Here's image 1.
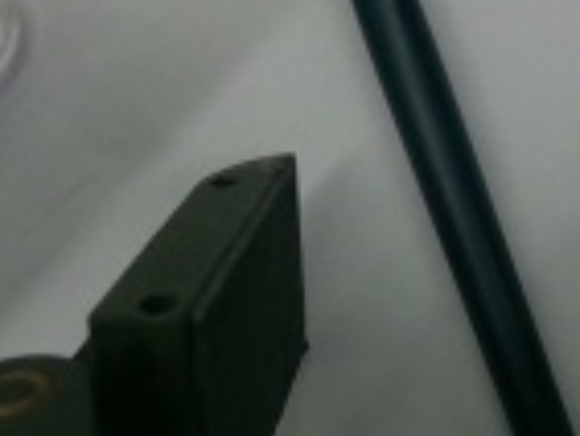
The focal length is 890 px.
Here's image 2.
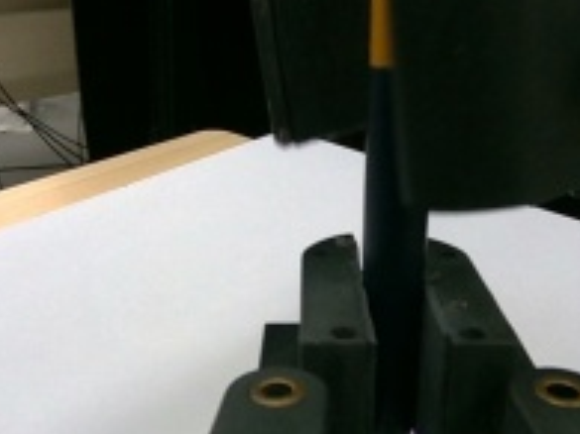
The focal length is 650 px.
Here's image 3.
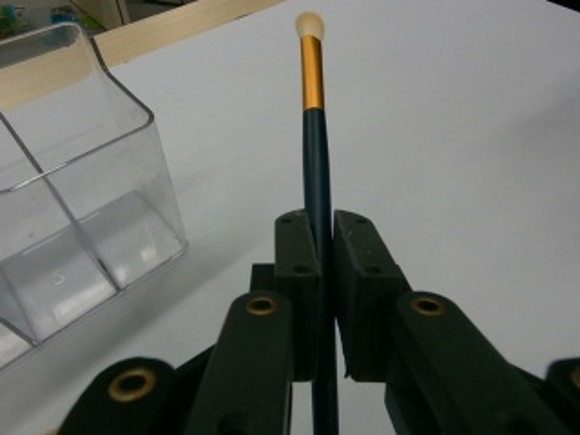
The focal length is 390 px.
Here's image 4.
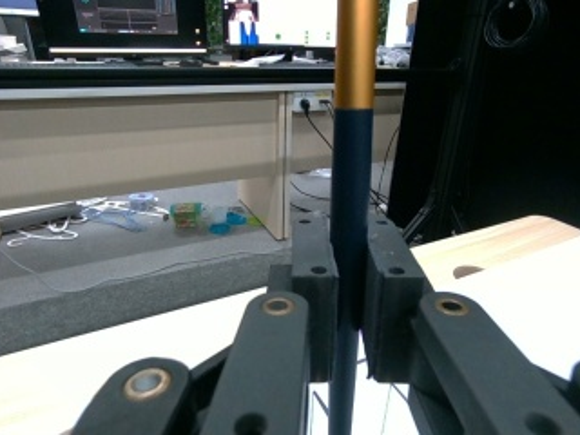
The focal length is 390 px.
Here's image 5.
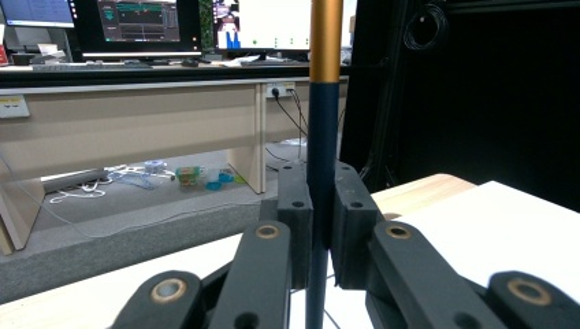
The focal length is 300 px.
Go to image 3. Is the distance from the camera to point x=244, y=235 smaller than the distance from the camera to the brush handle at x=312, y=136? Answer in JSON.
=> {"result": false}
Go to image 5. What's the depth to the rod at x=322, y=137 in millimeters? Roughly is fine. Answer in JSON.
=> {"result_mm": 90}
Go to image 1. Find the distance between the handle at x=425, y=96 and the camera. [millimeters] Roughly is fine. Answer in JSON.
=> {"result_mm": 106}
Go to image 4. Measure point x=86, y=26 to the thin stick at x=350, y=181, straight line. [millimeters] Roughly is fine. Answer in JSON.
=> {"result_mm": 1844}
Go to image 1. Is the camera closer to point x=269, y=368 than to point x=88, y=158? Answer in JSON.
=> {"result": true}
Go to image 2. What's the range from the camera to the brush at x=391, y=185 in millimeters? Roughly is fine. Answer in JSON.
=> {"result_mm": 88}
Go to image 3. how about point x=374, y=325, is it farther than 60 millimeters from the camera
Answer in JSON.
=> {"result": true}
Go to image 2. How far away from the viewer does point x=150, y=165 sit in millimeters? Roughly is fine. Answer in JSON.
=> {"result_mm": 594}
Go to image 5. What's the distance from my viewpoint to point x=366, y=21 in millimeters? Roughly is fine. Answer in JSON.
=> {"result_mm": 1256}
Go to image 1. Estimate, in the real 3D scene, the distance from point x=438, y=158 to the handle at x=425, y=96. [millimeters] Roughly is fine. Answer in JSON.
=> {"result_mm": 8}
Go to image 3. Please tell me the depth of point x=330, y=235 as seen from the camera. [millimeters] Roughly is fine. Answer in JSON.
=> {"result_mm": 95}
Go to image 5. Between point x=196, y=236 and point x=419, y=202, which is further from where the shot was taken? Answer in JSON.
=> {"result": "point x=196, y=236"}
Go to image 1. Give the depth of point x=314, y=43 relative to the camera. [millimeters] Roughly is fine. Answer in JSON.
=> {"result_mm": 113}
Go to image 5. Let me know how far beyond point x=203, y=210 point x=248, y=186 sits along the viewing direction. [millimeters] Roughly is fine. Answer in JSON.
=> {"result_mm": 271}
